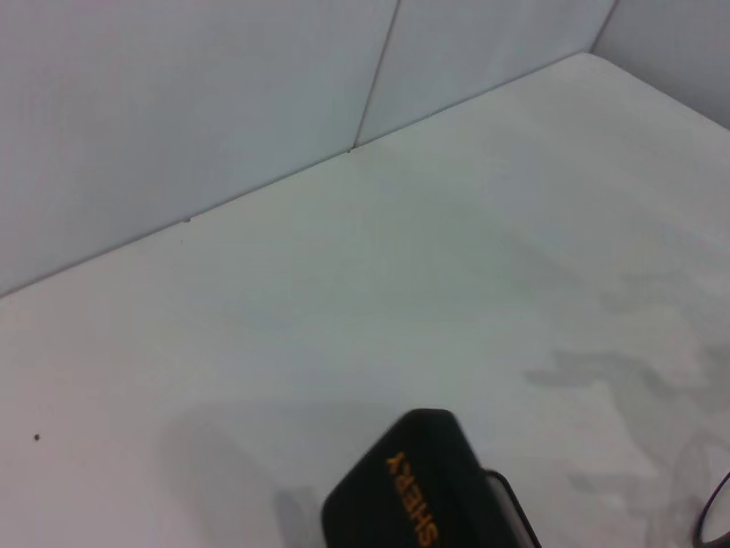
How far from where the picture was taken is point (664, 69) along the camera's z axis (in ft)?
2.15

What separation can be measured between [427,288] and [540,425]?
0.09 meters

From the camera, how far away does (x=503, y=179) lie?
0.48 meters

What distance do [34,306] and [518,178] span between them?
324mm

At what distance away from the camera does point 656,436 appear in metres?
0.35

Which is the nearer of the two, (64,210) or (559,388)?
(64,210)

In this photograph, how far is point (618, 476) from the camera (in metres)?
0.32

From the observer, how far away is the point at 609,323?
403 millimetres

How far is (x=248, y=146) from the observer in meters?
0.36

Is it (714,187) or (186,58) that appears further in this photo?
(714,187)

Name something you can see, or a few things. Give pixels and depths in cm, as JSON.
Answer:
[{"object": "pale wall", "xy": [228, 103], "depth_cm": 33.0}]

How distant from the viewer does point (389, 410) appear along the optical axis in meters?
0.32

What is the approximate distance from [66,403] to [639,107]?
548 mm

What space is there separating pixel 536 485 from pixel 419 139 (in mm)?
263

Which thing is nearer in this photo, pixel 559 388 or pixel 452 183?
pixel 559 388

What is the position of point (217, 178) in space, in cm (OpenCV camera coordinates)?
(-7.3, -5.2, 36.2)

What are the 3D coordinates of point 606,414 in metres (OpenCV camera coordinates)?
(0.125, 0.069, 0.350)

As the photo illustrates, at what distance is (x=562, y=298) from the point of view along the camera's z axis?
0.41 m
